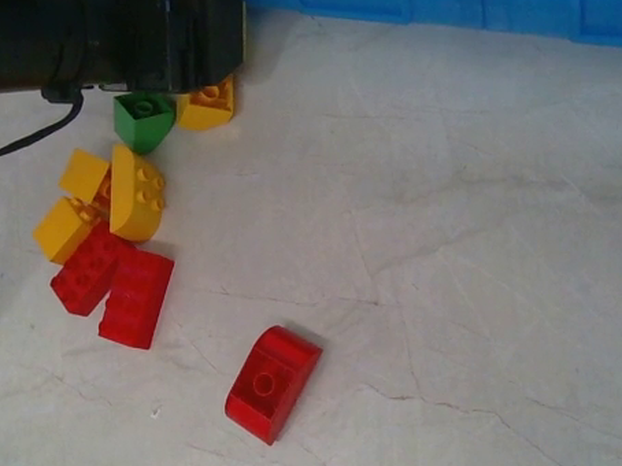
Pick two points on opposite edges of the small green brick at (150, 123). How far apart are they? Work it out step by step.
Physical size ~ 4.2 cm
Edge pixels: (114, 123), (173, 123)
Size in pixels = 173 - 114 = 59 px
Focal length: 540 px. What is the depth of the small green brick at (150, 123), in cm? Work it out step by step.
Distance from the camera = focal length * physical size / size in pixels = 540 * 4.2 / 59 = 38.4 cm
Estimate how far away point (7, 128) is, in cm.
47.6
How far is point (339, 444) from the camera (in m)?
0.299
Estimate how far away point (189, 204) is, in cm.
37.2
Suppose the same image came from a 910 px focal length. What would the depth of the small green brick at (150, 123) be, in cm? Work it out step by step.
Distance from the camera = focal length * physical size / size in pixels = 910 * 4.2 / 59 = 64.8 cm
